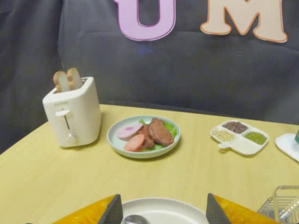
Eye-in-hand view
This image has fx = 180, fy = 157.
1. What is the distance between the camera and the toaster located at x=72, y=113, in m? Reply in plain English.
Looking through the camera, the toaster located at x=72, y=113 is about 0.454 m away.
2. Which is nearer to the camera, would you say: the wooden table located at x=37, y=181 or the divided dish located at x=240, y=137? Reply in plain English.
In the depth comparison of the wooden table located at x=37, y=181 and the divided dish located at x=240, y=137, the closer one is the wooden table.
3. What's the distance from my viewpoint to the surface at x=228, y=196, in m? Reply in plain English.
The z-distance from the camera to the surface at x=228, y=196 is 0.291 m.
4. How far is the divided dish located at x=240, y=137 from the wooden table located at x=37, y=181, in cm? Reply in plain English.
The direct distance between the divided dish located at x=240, y=137 and the wooden table located at x=37, y=181 works out to 59.4 cm.
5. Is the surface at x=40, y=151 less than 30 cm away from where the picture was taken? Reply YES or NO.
NO
